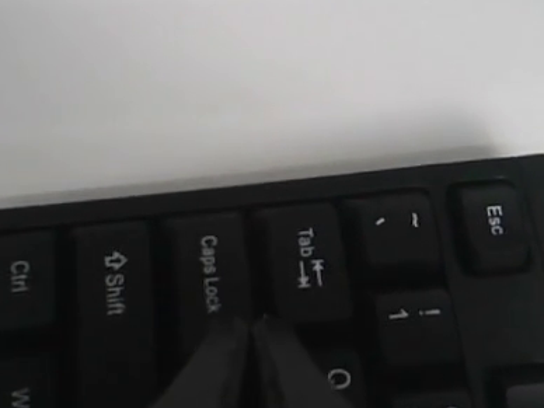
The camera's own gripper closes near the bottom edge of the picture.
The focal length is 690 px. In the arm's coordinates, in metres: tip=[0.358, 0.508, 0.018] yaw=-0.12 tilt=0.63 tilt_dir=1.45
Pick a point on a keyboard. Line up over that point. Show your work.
Keyboard: pixel (117, 282)
Going straight down, the gripper lands at: (244, 404)
Error right in the picture ~ -0.026 m
Error up in the picture ~ 0.022 m
Picture right, in the arm's axes = (cos(yaw), sin(yaw)) = (cos(-0.12), sin(-0.12)) = (0.993, -0.120)
Picture up, in the arm's axes = (-sin(yaw), cos(yaw)) = (0.120, 0.993)
Move = error right * picture right + error up * picture up = -0.026 * (0.993, -0.120) + 0.022 * (0.120, 0.993) = (-0.023, 0.025) m
Goal = tip + move = (0.358, 0.508) + (-0.023, 0.025) = (0.335, 0.533) m
Distance to move = sqrt((-0.023)**2 + 0.025**2) = 0.034 m
Lined up to begin with (within 0.02 m)? 0.034 >= 0.02, so no
